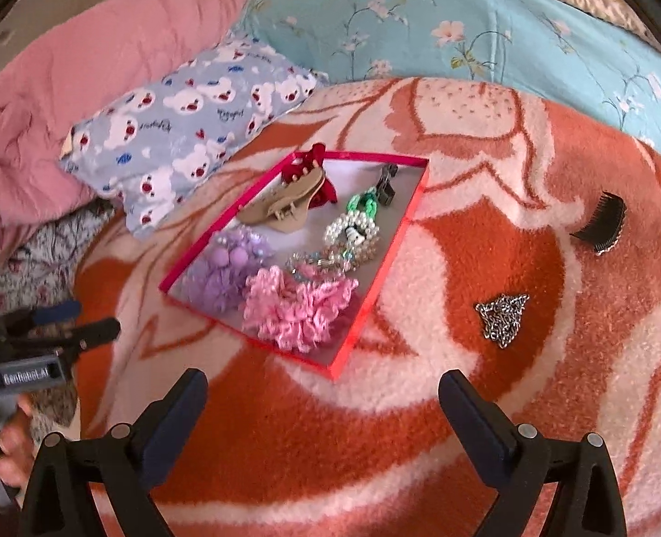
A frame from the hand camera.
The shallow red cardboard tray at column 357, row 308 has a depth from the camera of 21.3 cm.
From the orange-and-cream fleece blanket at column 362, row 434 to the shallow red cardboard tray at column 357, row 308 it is 9.3 cm.
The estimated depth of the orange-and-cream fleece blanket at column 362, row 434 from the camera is 16.3 cm.
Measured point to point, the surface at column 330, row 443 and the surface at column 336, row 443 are 0.4 cm apart.
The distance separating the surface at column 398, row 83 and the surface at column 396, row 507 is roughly 62.3 cm.
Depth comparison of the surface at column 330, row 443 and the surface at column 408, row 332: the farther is the surface at column 408, row 332.
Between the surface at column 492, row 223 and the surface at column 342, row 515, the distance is 30.0 cm.
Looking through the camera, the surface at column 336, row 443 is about 16.1 cm away.
